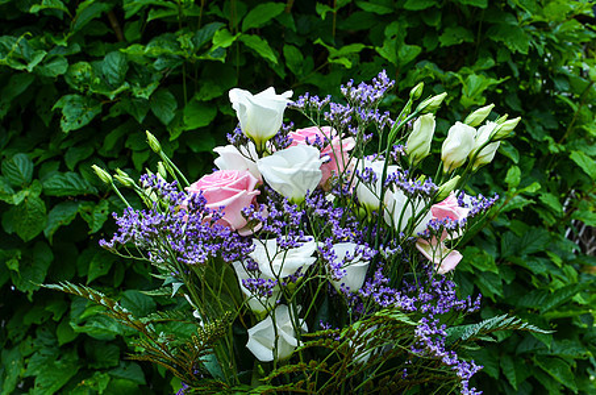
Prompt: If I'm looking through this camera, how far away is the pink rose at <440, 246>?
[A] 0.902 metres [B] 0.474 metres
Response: A

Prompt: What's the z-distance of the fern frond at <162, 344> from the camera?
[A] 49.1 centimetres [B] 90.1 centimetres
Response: B

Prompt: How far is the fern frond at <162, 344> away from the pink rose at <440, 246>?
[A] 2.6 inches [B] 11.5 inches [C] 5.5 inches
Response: B

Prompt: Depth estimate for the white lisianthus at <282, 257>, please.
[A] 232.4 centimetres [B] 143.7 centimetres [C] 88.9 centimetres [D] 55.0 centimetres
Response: C

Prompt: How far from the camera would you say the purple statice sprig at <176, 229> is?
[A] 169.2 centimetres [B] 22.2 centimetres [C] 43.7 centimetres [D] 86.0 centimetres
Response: D

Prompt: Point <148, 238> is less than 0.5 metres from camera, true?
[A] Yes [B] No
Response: B

